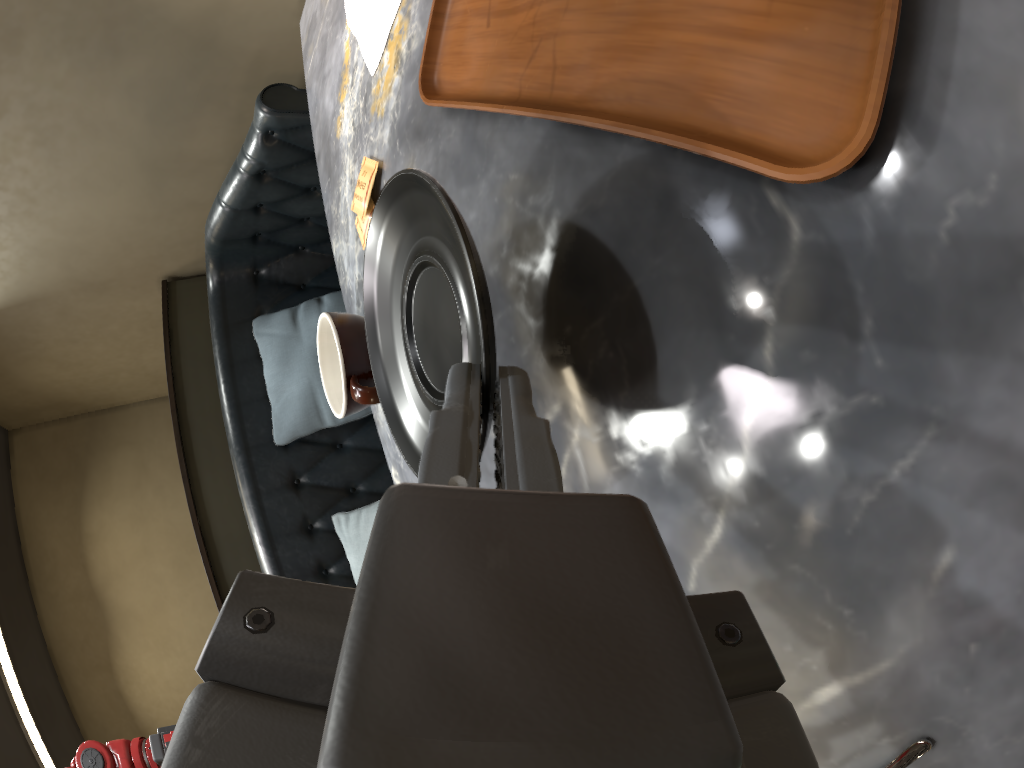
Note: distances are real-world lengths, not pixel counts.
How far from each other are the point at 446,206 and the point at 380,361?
0.468 ft

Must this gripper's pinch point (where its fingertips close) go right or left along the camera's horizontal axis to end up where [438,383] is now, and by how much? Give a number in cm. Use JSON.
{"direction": "left", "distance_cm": 2.8}

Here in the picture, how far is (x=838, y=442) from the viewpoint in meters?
0.133

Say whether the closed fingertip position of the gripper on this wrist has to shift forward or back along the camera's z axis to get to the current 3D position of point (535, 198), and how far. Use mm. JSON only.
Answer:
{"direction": "forward", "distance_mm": 74}

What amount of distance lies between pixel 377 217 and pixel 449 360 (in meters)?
0.093

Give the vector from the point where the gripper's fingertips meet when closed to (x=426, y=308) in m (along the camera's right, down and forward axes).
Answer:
(-0.034, -0.039, 0.059)

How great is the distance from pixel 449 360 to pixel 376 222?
0.304ft

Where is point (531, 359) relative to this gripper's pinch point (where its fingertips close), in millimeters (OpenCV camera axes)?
(21, -15, 105)

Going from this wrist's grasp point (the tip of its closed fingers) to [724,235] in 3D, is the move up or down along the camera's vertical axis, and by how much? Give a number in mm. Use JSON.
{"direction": "up", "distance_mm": 58}

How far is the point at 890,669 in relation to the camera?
0.111 meters

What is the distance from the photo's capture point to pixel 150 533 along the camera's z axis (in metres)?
2.042

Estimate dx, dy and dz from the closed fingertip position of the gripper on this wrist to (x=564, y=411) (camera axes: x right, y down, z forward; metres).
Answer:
(0.039, 0.015, 0.088)

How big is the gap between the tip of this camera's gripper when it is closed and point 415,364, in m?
0.091

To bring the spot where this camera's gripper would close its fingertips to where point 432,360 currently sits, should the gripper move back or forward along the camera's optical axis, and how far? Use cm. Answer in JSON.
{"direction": "forward", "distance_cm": 6.3}

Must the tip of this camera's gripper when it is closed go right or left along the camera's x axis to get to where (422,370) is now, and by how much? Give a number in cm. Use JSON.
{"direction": "left", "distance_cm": 4.0}

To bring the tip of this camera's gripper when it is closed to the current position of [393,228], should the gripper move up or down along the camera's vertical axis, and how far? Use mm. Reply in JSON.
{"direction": "up", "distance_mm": 84}

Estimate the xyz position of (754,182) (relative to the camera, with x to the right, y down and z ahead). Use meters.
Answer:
(0.090, -0.075, 0.141)

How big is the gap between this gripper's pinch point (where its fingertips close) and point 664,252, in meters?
0.094

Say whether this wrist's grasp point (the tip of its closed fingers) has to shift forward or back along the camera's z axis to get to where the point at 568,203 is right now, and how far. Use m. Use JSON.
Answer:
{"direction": "forward", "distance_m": 0.055}

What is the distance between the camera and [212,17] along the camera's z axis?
64.7 centimetres
